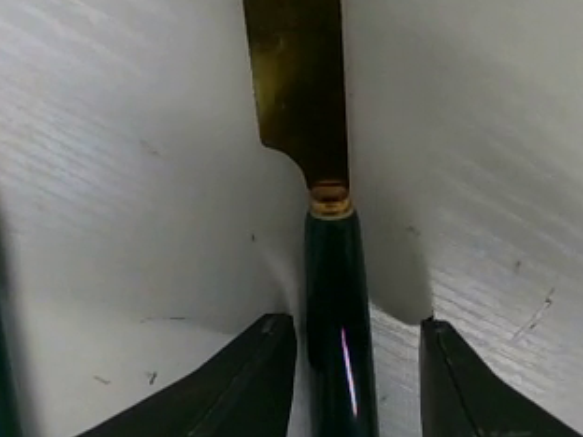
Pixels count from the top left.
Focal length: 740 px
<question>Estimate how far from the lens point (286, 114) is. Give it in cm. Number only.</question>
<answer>13</answer>
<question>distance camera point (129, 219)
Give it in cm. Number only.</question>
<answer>14</answer>
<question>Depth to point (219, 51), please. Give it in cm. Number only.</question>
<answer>12</answer>
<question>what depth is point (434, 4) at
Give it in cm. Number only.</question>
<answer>12</answer>
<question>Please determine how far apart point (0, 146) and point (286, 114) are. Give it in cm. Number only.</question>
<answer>5</answer>
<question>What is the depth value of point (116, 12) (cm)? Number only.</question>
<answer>12</answer>
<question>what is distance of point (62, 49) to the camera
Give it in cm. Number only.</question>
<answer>12</answer>
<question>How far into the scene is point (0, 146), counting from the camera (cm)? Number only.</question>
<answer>13</answer>
